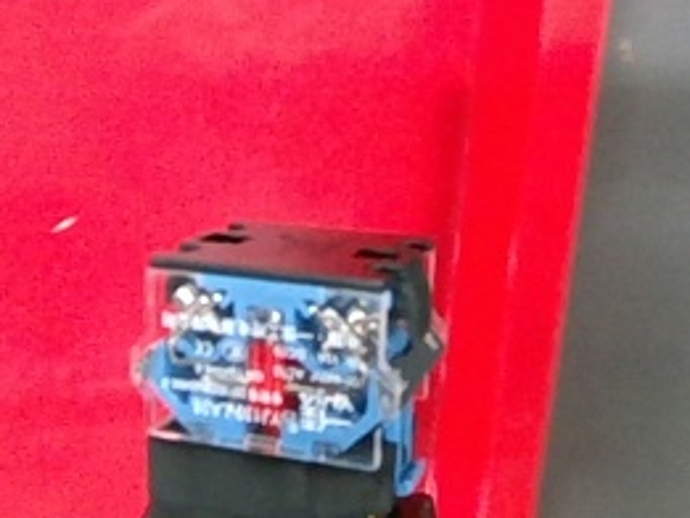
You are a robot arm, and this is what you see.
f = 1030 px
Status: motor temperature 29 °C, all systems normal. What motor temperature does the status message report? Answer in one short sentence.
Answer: The motor temperature is reported as 29 °C.
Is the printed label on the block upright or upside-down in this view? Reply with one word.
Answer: Upside-down
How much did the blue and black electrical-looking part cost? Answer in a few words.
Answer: Can't tell from the photo.
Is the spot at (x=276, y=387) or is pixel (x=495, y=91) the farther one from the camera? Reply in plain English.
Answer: pixel (x=495, y=91)
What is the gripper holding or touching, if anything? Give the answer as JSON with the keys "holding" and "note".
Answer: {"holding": "unclear", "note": "no gripper fingers can be clearly made out"}
